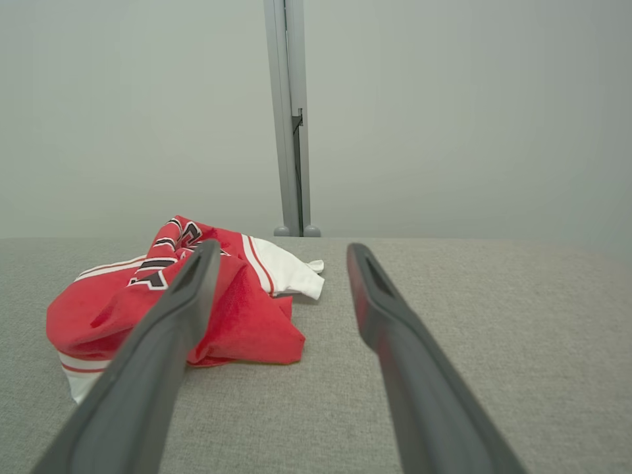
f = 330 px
dist the spot at (187, 120) to the spot at (268, 61) in centimetres? Roughly is fine. Answer in JSON.
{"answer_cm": 21}
Would you say the spot at (584, 174) or the spot at (55, 189) is farther from the camera? Answer in JSON.
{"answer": "spot at (55, 189)"}
Find the distance between the spot at (625, 180) and the camera. Measure in centimetres. Roughly is fine. Answer in JSON.
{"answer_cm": 63}
Can you measure the spot at (55, 189) to the spot at (259, 45) in centimetres? Roughly is fine. Answer in JSON.
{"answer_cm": 63}
Which has the larger depth value, the spot at (259, 45) or the spot at (484, 282)? Answer in JSON.
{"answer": "spot at (259, 45)"}
Tell me the distance from the viewpoint to the spot at (187, 120). Measure in centimetres. Roughly is fine. Answer in JSON.
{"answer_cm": 65}
Find the depth of the spot at (268, 61). Measure in centimetres. Roughly is fine. Answer in JSON.
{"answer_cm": 59}
